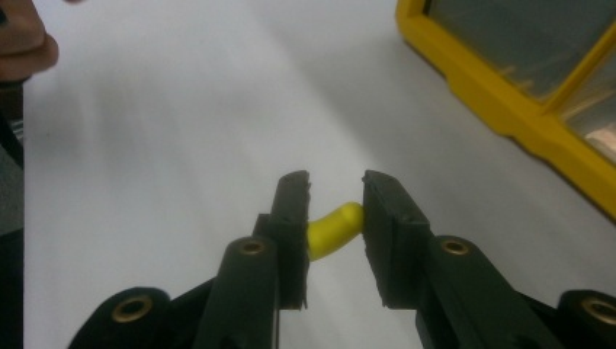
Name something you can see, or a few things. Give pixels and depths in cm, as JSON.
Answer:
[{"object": "small yellow foam plug", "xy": [334, 230], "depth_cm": 8.3}]

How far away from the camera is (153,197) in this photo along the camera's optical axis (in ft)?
0.627

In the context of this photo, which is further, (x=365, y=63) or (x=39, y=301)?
(x=365, y=63)

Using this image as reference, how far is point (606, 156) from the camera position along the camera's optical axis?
170mm

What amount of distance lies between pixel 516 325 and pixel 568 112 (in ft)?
0.598

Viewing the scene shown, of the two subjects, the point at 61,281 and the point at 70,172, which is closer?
the point at 61,281

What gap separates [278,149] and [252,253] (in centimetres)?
14.7

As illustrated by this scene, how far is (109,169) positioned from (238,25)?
167mm

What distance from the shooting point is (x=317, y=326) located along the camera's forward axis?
0.495 feet

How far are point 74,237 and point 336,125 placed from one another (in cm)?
17.2

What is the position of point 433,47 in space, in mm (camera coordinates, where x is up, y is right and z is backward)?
(93, 92, -230)

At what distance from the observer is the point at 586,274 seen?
161mm

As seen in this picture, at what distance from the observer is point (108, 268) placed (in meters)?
0.169

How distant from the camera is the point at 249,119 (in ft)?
0.731

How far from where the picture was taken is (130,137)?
0.216 meters

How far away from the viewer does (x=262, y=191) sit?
0.192 metres

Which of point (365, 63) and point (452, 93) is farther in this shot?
point (365, 63)

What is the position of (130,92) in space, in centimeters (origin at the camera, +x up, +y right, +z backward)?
(6.3, -13.6, -24.0)
